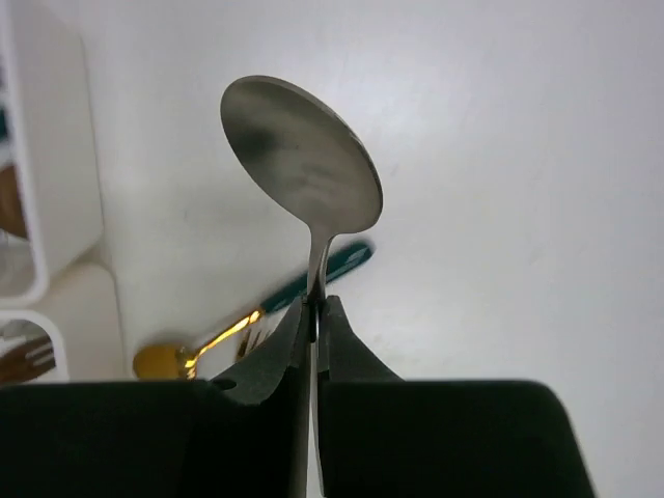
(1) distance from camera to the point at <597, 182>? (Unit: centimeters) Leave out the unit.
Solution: 29.5
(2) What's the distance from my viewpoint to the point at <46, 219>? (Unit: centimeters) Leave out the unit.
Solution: 17.7
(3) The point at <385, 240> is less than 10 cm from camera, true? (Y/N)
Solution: N
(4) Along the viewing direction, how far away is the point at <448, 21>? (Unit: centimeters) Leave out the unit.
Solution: 25.7
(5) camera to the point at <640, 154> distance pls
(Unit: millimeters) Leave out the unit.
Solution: 295
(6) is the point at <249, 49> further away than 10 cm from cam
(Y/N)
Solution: Y
